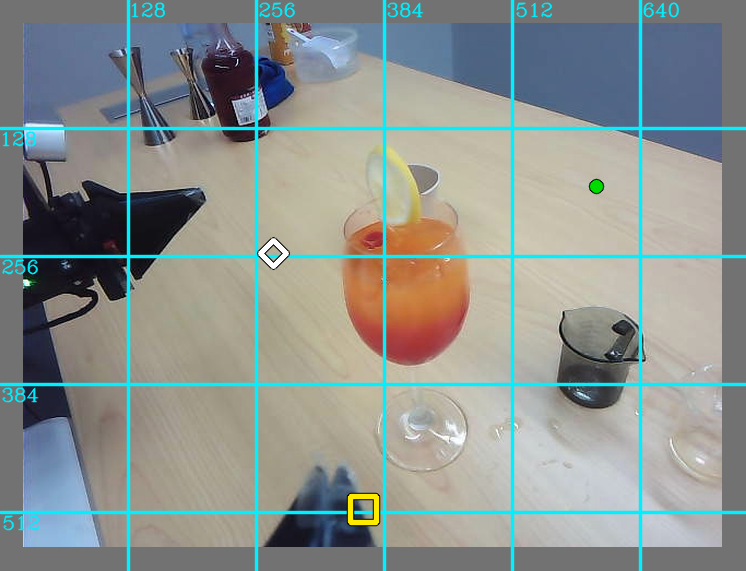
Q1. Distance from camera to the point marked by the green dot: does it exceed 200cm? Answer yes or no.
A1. no

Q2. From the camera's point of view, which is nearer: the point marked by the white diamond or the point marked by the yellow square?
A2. point marked by the yellow square

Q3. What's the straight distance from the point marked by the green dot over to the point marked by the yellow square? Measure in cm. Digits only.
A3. 50.5

